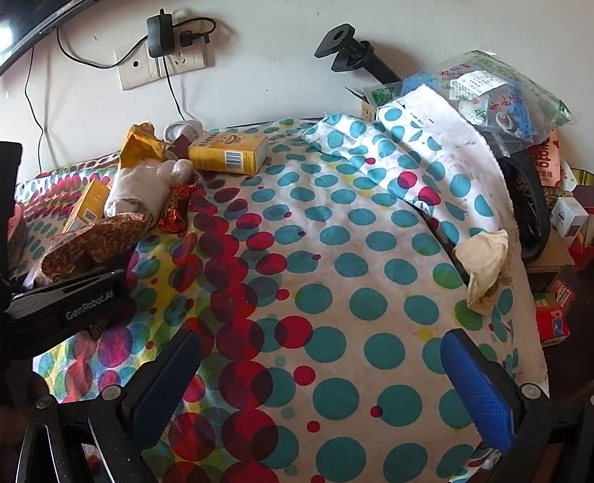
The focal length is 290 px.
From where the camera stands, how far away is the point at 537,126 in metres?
0.242

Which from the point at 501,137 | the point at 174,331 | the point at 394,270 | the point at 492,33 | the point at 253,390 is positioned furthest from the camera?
the point at 492,33

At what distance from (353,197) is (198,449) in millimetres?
244

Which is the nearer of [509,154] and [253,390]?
[253,390]

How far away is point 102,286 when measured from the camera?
6.16 inches

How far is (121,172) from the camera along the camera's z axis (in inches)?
10.07

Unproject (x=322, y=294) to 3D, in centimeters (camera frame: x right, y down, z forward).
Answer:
(1.7, 3.6, 18.9)

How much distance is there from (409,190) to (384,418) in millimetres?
200

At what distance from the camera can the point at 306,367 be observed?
0.496ft

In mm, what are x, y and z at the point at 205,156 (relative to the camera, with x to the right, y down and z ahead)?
(-109, -100, 314)

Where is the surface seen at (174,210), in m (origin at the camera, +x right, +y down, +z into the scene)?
(-0.118, -0.030, 0.255)

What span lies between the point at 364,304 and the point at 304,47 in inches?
16.54

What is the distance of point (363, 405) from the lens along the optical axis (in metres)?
0.130

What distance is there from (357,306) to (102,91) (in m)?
0.580

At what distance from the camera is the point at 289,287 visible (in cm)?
19.7

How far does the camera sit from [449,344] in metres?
0.096

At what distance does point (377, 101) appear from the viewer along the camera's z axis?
362 millimetres

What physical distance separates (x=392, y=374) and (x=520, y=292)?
0.197 meters

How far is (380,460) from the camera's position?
0.106m

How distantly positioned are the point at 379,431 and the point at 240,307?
0.117m

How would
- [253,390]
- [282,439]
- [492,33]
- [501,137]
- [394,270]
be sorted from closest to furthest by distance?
[282,439], [253,390], [394,270], [501,137], [492,33]

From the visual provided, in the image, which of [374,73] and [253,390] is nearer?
[253,390]

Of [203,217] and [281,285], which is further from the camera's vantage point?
[203,217]
